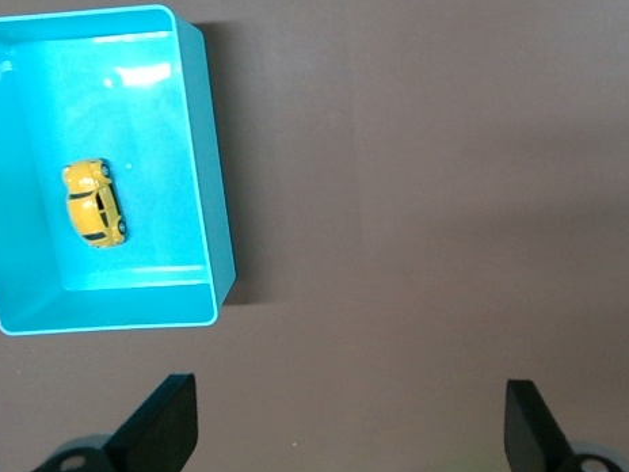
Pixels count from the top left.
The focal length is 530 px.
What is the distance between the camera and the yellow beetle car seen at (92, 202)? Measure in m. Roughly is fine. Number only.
0.60
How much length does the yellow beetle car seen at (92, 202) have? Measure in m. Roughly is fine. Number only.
0.10
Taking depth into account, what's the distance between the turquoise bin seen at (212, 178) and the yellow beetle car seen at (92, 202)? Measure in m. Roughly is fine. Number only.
0.15
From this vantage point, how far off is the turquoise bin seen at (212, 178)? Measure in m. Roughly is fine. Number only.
0.57
